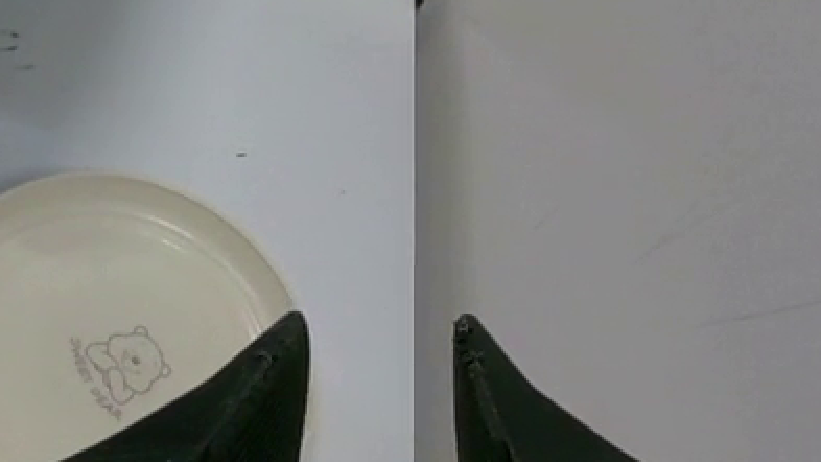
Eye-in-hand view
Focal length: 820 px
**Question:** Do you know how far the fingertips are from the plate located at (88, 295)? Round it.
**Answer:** approximately 31 cm

